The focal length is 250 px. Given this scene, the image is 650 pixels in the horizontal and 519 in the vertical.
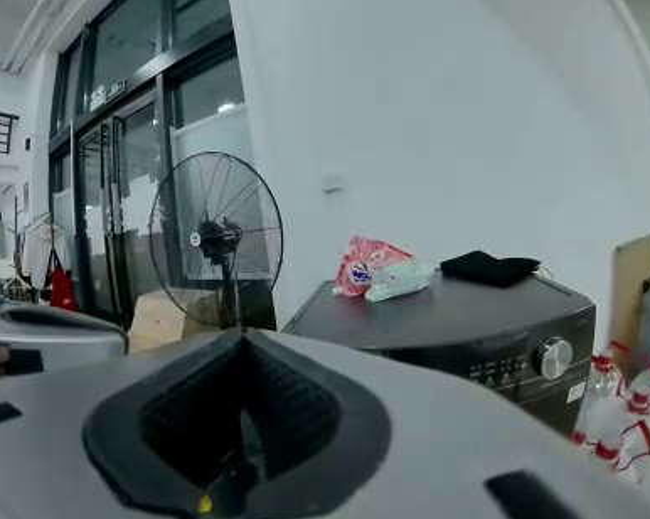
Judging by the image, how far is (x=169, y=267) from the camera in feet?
5.99

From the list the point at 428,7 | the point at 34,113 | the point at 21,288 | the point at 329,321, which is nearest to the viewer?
the point at 329,321

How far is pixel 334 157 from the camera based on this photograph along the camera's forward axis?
1.15 metres

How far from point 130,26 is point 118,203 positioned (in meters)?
2.41

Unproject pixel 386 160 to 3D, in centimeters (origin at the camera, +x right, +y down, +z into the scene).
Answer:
(29.2, -42.7, 111.2)

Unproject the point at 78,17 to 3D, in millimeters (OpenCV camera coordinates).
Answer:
(-3504, -3630, 1454)

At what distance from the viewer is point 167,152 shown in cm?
165.5

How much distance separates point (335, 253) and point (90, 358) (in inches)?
45.12

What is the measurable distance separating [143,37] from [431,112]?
10.159 ft

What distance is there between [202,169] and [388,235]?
1333mm

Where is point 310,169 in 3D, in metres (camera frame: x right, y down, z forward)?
(-0.056, -0.432, 1.185)

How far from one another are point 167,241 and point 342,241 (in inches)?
57.29

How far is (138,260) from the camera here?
1.96 meters

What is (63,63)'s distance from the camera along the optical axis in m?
1.92

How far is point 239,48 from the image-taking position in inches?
43.59

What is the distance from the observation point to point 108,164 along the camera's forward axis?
1.85 meters

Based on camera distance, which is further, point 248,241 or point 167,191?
point 167,191

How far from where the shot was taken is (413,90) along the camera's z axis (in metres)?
1.02

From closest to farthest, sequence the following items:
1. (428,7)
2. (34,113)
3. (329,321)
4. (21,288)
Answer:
(329,321) < (428,7) < (21,288) < (34,113)

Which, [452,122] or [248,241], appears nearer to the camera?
[452,122]

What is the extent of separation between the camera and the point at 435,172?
3.550ft

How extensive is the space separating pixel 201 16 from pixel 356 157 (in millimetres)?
2257

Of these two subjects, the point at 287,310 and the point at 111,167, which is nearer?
the point at 287,310
